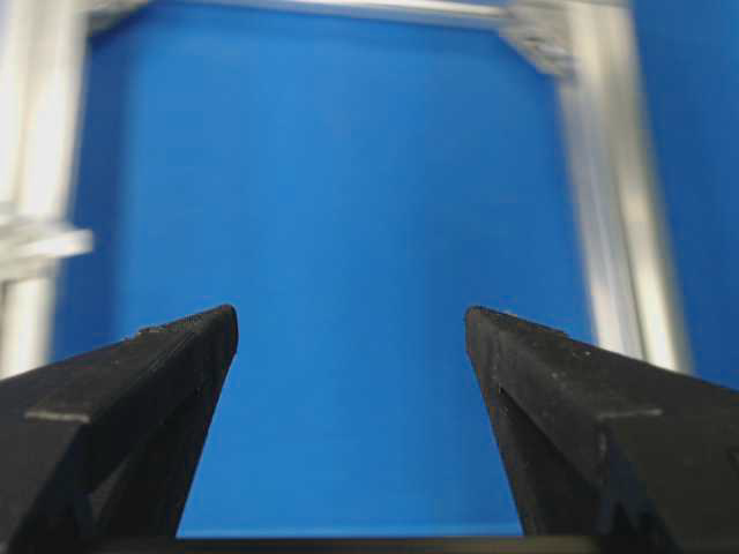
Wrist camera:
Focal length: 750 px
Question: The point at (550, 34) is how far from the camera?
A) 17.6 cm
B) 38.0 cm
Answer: B

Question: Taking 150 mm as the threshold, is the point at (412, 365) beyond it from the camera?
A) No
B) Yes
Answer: B

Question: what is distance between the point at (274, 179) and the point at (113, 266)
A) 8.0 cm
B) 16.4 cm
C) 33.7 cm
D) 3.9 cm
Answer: A

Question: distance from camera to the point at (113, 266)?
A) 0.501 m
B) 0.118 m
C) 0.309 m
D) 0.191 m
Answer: C

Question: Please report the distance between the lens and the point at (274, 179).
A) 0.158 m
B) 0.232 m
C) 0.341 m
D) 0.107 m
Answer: C

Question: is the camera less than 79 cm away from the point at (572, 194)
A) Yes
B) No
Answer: A

